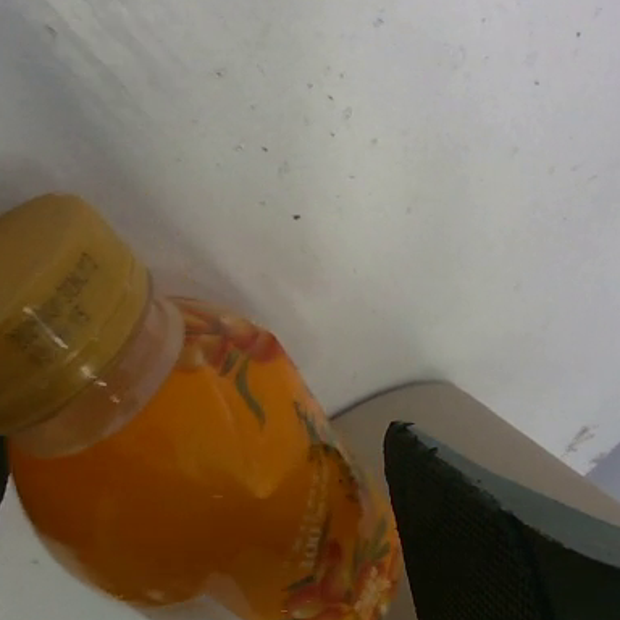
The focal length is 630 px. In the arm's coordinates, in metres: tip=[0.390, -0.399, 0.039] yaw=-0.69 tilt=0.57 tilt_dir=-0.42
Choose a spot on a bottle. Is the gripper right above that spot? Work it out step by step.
Bottle: at (186, 478)
Going straight down, the gripper lands at: (185, 465)
Offset right in the image ≈ -0.014 m
Offset up in the image ≈ 0.031 m (measured parallel to the ground, though from here the point appears below the landing spot)
Image right, in the arm's axes = (cos(yaw), sin(yaw)) = (cos(-0.69), sin(-0.69)) = (0.771, -0.637)
Image up, in the arm's axes = (-sin(yaw), cos(yaw)) = (0.637, 0.771)
Move = offset right × image right + offset up × image up = -0.014 × (0.771, -0.637) + 0.031 × (0.637, 0.771) = (0.009, 0.033) m
Goal = tip + move = (0.390, -0.399) + (0.009, 0.033) = (0.399, -0.366) m
Distance to move = √(0.009² + 0.033²) = 0.034 m
Lined up (within 0.02 m)? 0.034 ≥ 0.02, so no
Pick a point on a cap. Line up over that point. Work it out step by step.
Cap: at (25, 315)
Going straight down, the gripper lands at: (185, 465)
Offset right in the image ≈ -0.030 m
Offset up in the image ≈ 0.060 m
Image right, in the arm's axes = (cos(yaw), sin(yaw)) = (cos(-0.69), sin(-0.69)) = (0.771, -0.637)
Image up, in the arm's axes = (-sin(yaw), cos(yaw)) = (0.637, 0.771)
Move = offset right × image right + offset up × image up = -0.030 × (0.771, -0.637) + 0.060 × (0.637, 0.771) = (0.015, 0.065) m
Goal = tip + move = (0.390, -0.399) + (0.015, 0.065) = (0.405, -0.334) m
Distance to move = √(0.015² + 0.065²) = 0.067 m
Lined up already (within 0.02 m)? 0.067 ≥ 0.02, so no
